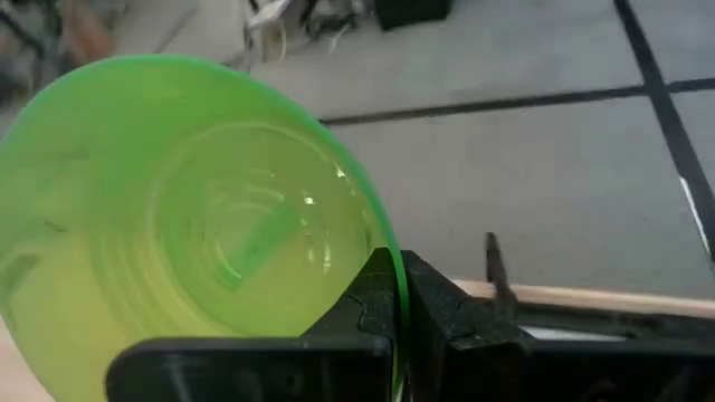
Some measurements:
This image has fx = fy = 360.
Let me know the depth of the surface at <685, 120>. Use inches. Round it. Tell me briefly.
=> Measured from the camera, the surface at <685, 120> is 57in away.
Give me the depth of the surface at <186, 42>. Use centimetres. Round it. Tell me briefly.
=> The camera is separated from the surface at <186, 42> by 315cm.
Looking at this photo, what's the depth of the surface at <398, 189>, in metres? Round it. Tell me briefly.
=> From the lens, the surface at <398, 189> is about 1.60m away.
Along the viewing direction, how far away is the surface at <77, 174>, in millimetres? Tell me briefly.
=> The estimated depth of the surface at <77, 174> from the camera is 127mm.
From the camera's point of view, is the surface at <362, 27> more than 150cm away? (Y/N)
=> Y
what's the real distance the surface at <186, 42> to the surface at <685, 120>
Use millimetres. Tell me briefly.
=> The straight-line distance between the surface at <186, 42> and the surface at <685, 120> is 3494mm.
